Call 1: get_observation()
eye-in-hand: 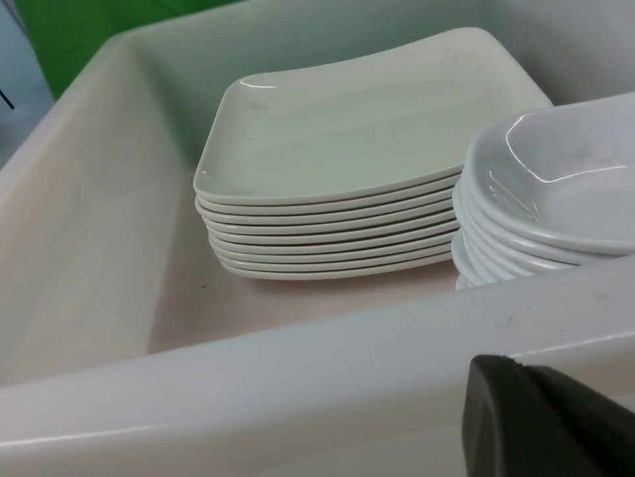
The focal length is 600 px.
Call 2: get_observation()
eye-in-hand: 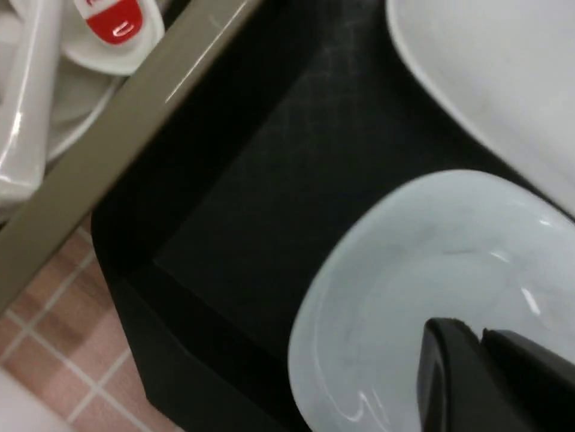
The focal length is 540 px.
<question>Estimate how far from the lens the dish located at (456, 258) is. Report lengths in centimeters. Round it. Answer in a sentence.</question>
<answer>The depth is 23 cm.</answer>
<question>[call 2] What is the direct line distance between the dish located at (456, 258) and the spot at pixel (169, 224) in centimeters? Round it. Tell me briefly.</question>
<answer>About 12 cm, straight-line.</answer>
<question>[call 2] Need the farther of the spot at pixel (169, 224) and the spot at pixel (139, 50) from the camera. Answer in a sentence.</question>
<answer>It would be the spot at pixel (169, 224).</answer>
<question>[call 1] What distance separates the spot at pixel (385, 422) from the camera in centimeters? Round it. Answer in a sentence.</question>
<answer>The spot at pixel (385, 422) sits about 14 cm away.</answer>
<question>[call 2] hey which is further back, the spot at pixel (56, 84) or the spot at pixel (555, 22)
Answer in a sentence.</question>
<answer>The more distant is the spot at pixel (555, 22).</answer>
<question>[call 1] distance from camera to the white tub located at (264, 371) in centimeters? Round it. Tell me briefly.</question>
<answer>14 cm.</answer>
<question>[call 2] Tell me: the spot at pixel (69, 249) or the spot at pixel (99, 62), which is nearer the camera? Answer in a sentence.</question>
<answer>The spot at pixel (99, 62) is in front.</answer>
